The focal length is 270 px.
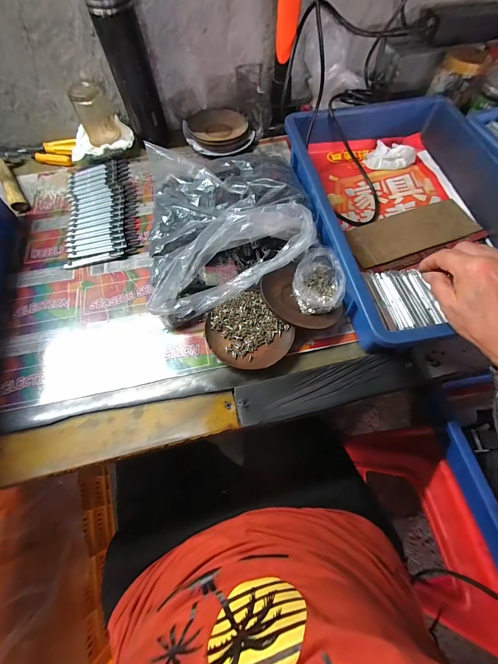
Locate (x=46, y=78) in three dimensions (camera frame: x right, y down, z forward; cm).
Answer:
(-34.6, -43.5, 45.8)

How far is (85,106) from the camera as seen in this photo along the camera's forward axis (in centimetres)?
47.2

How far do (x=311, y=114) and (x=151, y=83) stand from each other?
11.05 inches

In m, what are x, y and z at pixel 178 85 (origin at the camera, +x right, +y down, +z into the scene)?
(-0.135, -0.471, 0.512)

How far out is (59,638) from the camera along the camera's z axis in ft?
1.609

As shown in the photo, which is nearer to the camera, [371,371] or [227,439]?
[371,371]

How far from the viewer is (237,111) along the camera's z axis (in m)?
0.578

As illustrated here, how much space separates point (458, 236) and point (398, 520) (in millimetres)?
903

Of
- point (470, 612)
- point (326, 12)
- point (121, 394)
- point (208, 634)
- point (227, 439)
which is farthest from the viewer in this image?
point (227, 439)

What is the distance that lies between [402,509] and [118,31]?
132.1 centimetres

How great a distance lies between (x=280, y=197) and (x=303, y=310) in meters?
0.194

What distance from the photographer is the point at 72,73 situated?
0.458 metres

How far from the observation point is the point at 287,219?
368 mm

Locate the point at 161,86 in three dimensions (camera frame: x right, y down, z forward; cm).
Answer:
(-16.7, -46.7, 50.9)

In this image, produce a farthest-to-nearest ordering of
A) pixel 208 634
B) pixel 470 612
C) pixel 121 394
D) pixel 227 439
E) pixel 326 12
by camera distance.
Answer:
1. pixel 227 439
2. pixel 326 12
3. pixel 470 612
4. pixel 121 394
5. pixel 208 634

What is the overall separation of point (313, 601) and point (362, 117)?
2.194 feet

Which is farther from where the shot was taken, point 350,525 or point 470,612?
point 470,612

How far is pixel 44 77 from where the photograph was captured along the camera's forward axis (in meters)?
0.457

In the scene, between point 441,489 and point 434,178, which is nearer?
point 441,489

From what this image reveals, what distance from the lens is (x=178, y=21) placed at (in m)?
0.439

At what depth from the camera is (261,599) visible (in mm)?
230

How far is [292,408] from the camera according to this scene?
0.317 meters

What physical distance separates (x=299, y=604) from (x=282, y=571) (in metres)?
0.045
